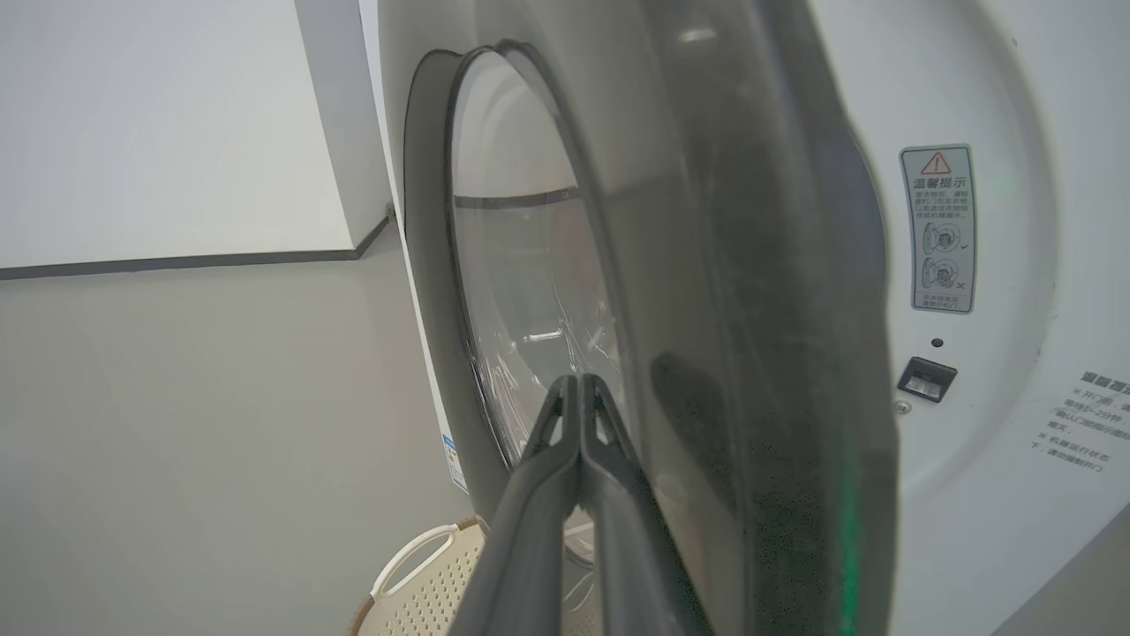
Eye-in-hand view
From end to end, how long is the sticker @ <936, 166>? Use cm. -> 7.3 cm
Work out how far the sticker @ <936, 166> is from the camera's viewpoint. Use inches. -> 6.9 in
